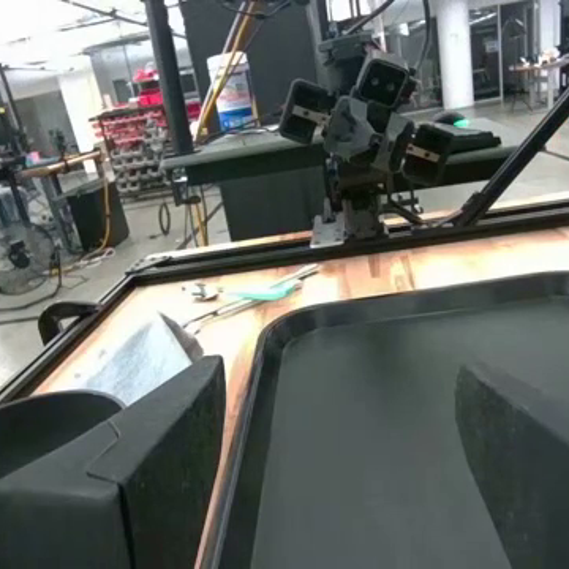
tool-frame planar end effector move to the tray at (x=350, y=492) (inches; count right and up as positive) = (1.0, -7.1)
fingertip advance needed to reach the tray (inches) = 6.6
